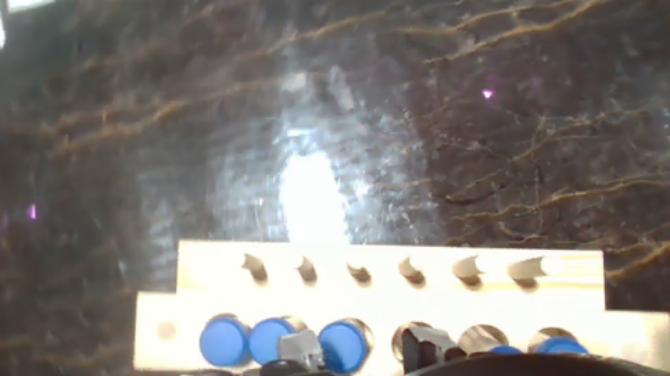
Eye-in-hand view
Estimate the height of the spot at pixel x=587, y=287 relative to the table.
Its height is 1.5cm.

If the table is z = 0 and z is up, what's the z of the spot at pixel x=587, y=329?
Its height is 8.1cm.

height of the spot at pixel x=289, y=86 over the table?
It's 0.0cm up.

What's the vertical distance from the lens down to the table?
It's 37.7cm up.

